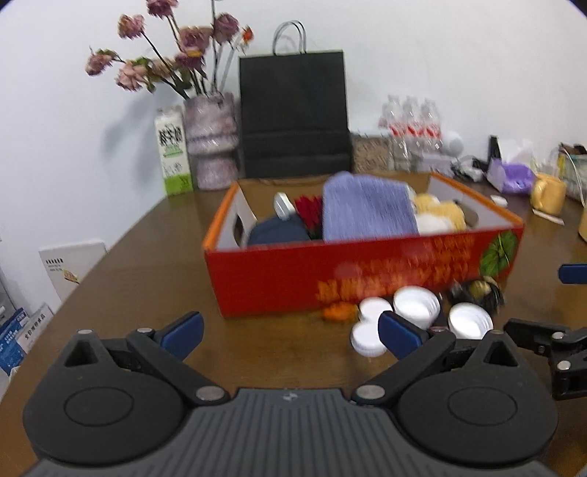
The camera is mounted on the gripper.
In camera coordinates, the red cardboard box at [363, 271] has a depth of 218 millimetres.
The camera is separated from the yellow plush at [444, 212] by 287 millimetres.
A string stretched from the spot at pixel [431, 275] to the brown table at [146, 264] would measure 347 millimetres.
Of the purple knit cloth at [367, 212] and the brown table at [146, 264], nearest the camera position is the purple knit cloth.
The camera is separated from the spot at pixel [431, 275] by 228 millimetres.
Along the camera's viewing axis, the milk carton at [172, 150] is 609 millimetres out.
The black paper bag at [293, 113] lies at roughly 581 millimetres from the camera.
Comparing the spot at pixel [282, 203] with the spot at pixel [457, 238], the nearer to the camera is the spot at pixel [457, 238].
